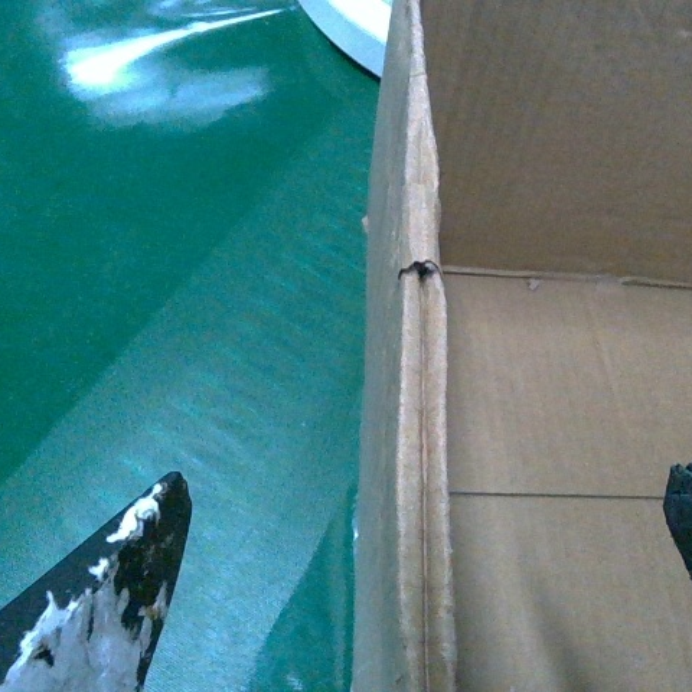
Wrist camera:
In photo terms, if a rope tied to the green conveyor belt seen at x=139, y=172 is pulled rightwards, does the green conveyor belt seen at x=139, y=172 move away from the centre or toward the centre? toward the centre
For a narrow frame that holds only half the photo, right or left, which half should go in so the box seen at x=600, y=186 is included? right
